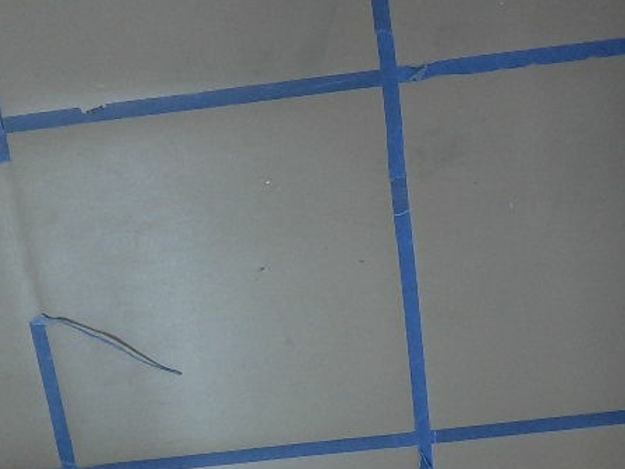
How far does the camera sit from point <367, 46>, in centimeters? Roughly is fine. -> 40 centimeters.
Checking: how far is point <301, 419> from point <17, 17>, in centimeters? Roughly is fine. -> 31 centimeters.
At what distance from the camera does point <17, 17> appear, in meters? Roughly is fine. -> 0.41 meters.
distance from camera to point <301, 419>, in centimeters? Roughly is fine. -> 44 centimeters.
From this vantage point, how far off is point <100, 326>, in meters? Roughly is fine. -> 0.44 meters.
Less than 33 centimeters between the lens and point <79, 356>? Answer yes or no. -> No.
